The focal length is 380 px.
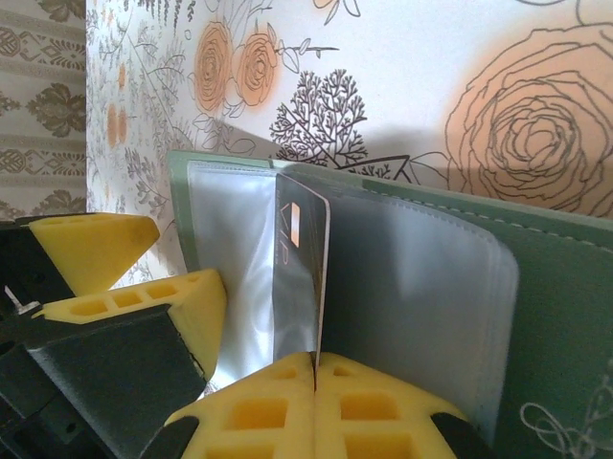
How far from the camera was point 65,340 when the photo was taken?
101 mm

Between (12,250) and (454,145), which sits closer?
(454,145)

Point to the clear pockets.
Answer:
[412,297]

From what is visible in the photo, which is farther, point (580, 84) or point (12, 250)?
point (12, 250)

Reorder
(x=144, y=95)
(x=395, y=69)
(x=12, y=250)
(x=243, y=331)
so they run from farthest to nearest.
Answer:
(x=144, y=95)
(x=12, y=250)
(x=243, y=331)
(x=395, y=69)

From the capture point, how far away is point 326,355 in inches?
3.42

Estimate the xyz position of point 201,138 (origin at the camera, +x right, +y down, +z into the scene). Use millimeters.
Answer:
(-53, -44, 182)

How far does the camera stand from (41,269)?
0.196 metres

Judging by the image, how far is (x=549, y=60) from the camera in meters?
0.065

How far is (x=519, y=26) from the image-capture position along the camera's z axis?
0.224 feet

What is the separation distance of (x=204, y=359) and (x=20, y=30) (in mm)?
522

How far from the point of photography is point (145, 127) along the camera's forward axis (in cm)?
25.5

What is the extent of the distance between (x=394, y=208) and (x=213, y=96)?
123 millimetres

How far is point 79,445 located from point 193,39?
6.96 inches

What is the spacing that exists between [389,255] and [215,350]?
84 millimetres

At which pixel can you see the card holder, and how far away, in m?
[565, 288], 0.059 m

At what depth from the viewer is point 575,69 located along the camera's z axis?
0.062m

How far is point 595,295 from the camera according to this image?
57 mm

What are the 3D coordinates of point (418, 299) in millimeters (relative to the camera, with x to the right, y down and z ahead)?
(22, 14, 76)
